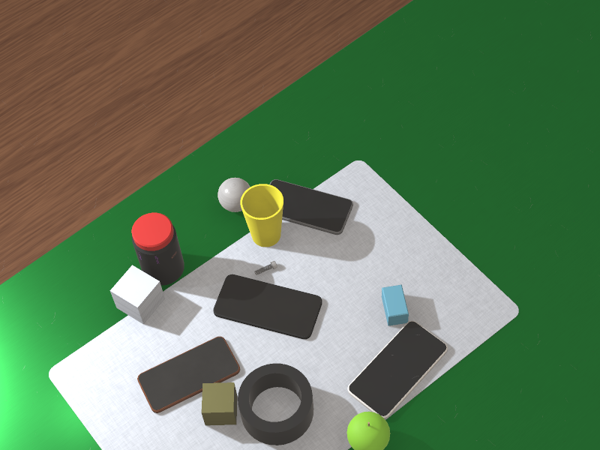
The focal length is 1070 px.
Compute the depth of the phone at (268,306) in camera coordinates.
Around 1.67 meters.
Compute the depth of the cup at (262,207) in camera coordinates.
Around 1.73 meters.
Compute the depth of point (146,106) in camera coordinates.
Around 3.04 meters.
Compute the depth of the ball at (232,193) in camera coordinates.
Around 1.74 meters.
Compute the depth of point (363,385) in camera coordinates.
Around 1.59 meters.
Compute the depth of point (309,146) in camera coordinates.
Around 1.85 meters.
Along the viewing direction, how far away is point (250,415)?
Around 1.53 meters.
